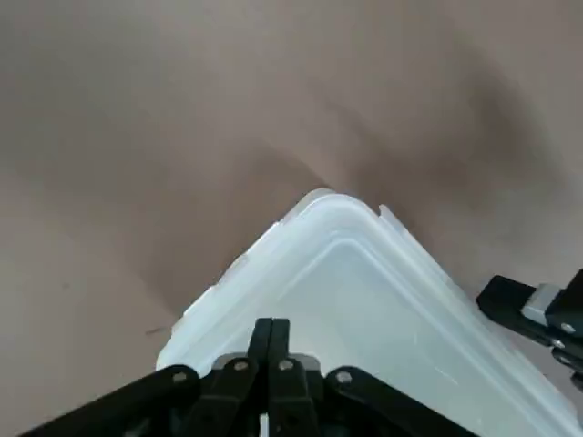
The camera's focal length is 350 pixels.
Between the spot at pixel (120, 421) and the lid @ (364, 300), the object deeper in the scene is the lid @ (364, 300).
Of the spot at pixel (438, 342) and the spot at pixel (361, 396), the one farther from the camera is the spot at pixel (438, 342).
The actual distance between the spot at pixel (360, 54) and the spot at pixel (120, 421) is close to 26.0 cm.
